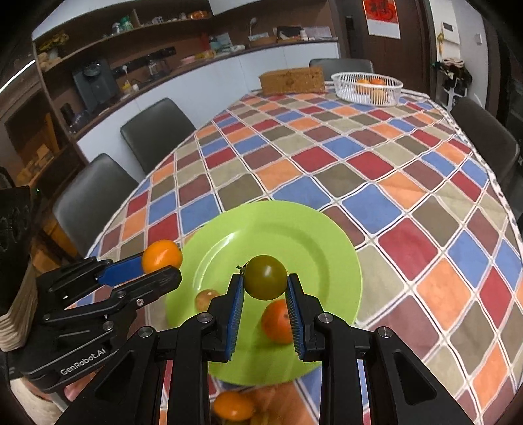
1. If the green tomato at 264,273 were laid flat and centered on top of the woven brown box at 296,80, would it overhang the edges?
no
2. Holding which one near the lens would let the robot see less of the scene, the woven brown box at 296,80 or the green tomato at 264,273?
the woven brown box
